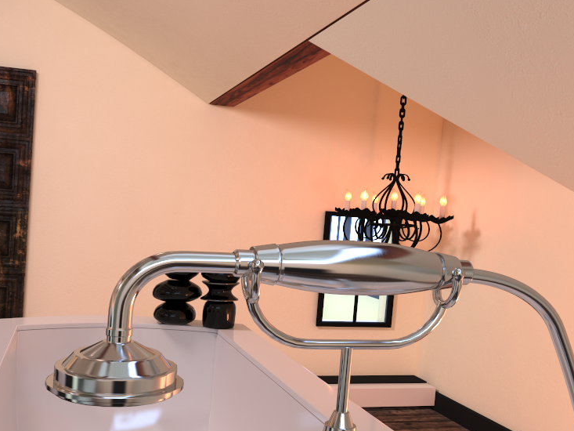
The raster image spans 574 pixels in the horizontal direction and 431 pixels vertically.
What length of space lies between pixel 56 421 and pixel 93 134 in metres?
1.76

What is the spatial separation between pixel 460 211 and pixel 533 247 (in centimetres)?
65

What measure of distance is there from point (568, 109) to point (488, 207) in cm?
219

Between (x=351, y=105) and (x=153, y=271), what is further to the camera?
(x=351, y=105)

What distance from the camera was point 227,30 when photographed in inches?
97.2

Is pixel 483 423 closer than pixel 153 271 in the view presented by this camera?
No

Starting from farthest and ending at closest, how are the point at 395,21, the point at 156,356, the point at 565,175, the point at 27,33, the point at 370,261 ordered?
the point at 27,33 → the point at 395,21 → the point at 565,175 → the point at 370,261 → the point at 156,356

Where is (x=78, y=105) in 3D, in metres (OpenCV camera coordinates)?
(-1.02, -0.54, 3.39)

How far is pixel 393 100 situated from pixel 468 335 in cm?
134

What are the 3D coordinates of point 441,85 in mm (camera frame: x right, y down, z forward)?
(365, -308, 1675)

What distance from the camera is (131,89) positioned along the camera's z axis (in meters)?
3.46

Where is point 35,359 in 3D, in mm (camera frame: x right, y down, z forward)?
(-733, 419, 1986)

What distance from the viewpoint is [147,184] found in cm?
349

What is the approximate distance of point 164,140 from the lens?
351 cm

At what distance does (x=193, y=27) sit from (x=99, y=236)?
49.5 inches

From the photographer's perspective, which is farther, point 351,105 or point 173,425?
point 351,105

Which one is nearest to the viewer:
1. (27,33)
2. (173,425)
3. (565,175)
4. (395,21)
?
(565,175)

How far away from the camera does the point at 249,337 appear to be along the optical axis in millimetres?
2027

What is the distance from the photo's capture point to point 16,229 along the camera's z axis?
3.25 metres

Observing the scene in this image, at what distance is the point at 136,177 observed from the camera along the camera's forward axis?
3.47 metres

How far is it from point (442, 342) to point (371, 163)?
3.47 feet

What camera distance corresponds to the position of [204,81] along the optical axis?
10.6ft

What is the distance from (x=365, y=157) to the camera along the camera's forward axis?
3.85m
